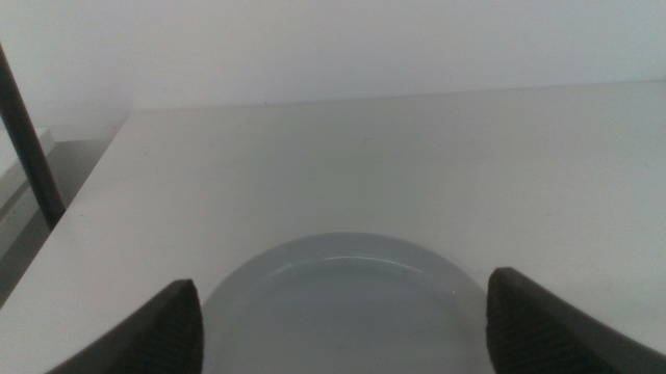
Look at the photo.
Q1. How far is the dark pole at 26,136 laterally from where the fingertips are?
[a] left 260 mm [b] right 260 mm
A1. a

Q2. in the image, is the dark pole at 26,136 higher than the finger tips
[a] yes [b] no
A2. a

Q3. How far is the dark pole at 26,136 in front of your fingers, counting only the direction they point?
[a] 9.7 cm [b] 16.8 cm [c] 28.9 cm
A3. c

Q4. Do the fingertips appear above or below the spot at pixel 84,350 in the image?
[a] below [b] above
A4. b

